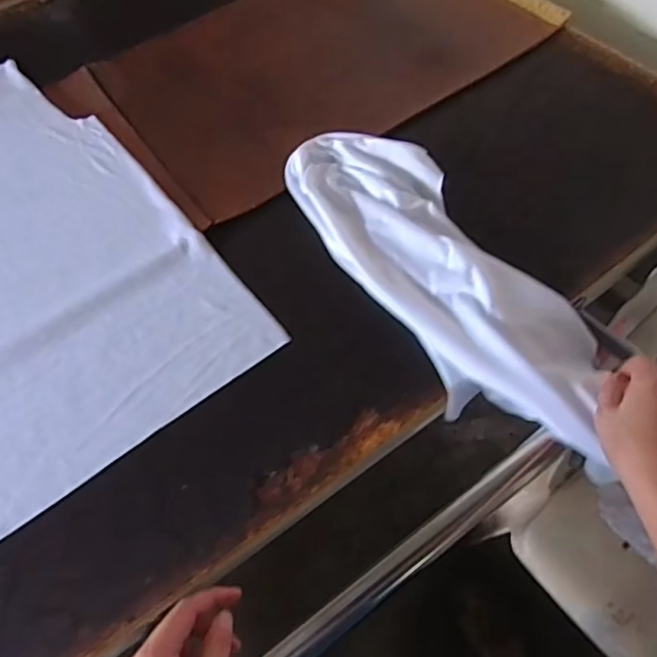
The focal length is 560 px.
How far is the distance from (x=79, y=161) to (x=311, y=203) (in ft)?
1.11

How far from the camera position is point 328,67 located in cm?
86.8

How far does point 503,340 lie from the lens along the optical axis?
561 millimetres

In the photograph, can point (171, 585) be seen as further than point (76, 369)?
No

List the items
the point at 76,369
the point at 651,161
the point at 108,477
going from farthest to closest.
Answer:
the point at 651,161 → the point at 76,369 → the point at 108,477

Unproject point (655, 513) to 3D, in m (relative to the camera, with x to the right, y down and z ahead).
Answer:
(0.226, 0.128, 0.391)

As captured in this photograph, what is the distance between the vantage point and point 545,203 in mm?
683

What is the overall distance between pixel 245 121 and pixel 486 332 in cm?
45.4

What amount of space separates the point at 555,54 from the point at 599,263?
376mm

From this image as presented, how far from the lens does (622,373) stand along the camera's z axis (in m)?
0.48

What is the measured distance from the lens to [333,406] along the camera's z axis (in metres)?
0.56

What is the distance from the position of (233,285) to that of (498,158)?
373mm

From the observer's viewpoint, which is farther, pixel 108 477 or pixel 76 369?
pixel 76 369

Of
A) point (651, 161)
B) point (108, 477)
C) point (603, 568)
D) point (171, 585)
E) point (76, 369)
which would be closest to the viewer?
point (171, 585)

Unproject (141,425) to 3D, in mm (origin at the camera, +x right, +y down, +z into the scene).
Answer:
(-188, 98, 568)

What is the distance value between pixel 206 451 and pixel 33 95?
0.65 m

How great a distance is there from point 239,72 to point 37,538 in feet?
2.25

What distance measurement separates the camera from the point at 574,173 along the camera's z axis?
0.70 meters

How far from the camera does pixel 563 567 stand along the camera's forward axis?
899 mm

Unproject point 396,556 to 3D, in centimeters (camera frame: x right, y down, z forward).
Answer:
(6.1, 20.3, 50.2)

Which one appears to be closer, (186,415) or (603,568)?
(186,415)

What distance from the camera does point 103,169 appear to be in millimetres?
757

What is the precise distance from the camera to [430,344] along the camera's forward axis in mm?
588
